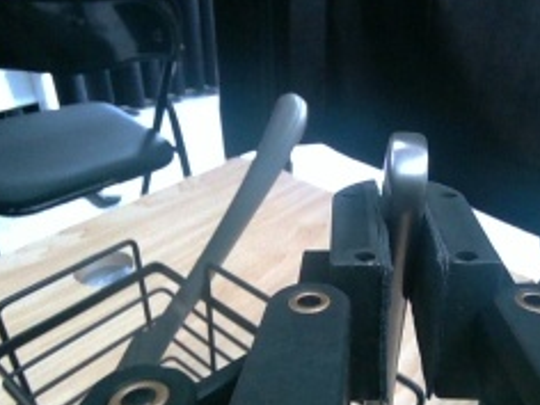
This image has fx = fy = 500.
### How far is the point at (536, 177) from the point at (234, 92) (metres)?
I'd say 0.85 metres.

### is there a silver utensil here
yes

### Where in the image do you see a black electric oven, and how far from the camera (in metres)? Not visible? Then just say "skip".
skip

